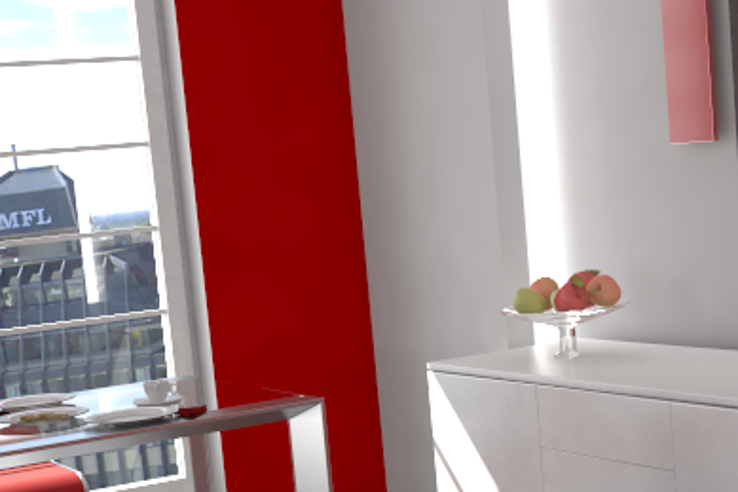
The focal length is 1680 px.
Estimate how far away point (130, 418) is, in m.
3.780
